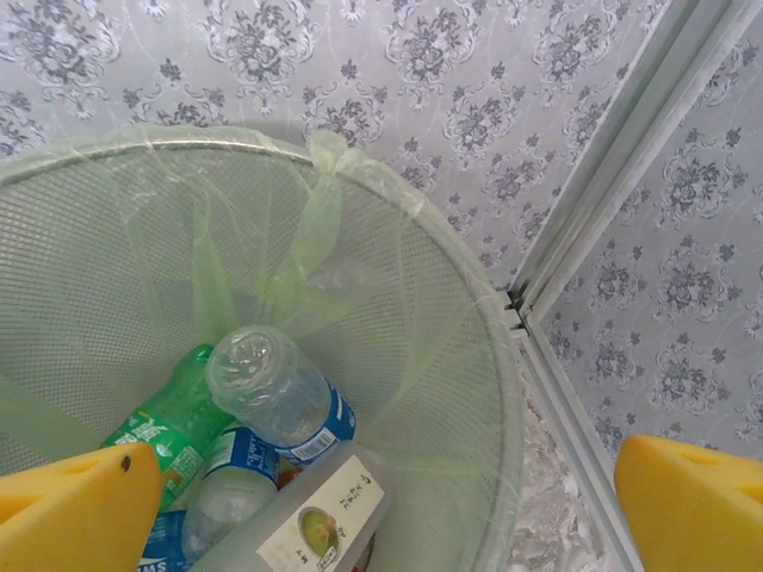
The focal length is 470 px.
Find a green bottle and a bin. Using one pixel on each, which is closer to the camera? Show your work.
Green bottle: at (168, 430), depth: about 28.8 cm
Bin: at (477, 359), depth: about 19.5 cm
Depths: 19.5 < 28.8
Answer: bin
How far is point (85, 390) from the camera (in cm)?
30.0
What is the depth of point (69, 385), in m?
0.285
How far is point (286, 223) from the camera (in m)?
0.268
